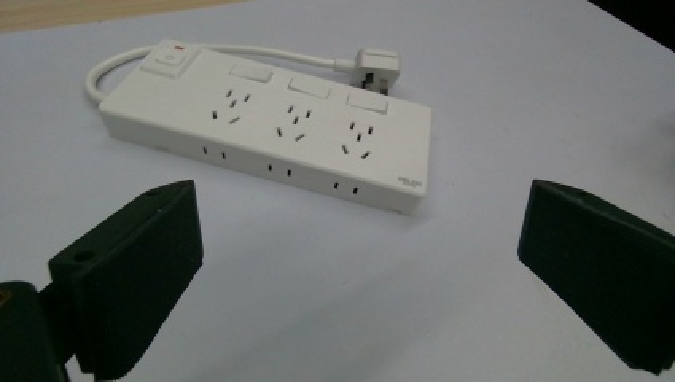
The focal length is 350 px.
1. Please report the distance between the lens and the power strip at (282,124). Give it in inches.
9.0
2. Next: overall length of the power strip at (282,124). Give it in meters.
0.210
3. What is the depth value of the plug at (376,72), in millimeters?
276
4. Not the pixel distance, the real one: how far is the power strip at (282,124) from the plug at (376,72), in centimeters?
9.7
